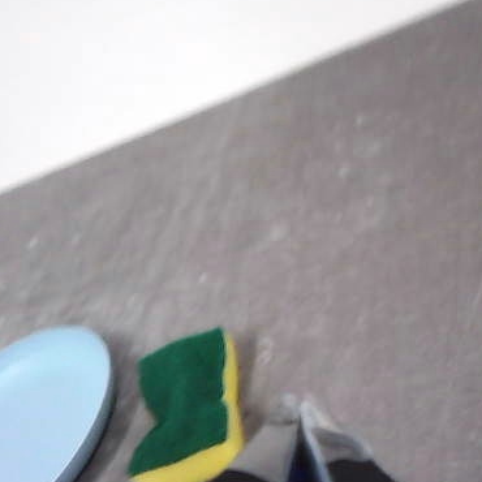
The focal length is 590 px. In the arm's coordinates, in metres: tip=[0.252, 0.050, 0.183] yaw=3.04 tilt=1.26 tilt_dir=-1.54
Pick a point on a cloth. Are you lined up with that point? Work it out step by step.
Cloth: pixel (186, 412)
Going straight down, the gripper lands: below the image
Offset right in the image ≈ -0.128 m
Offset up in the image ≈ 0.139 m
Image right, in the arm's axes = (cos(yaw), sin(yaw)) = (cos(3.04), sin(3.04)) = (-0.995, 0.101)
Image up, in the arm's axes = (-sin(yaw), cos(yaw)) = (-0.101, -0.995)
Move = offset right · image right + offset up · image up = -0.128 · (-0.995, 0.101) + 0.139 · (-0.101, -0.995) = (0.113, -0.151) m
Goal = tip + move = (0.252, 0.050) + (0.113, -0.151) = (0.365, -0.101) m
Distance to move = √(0.113² + (-0.151)²) = 0.189 m
Lined up (within 0.02 m)? 0.189 ≥ 0.02, so no
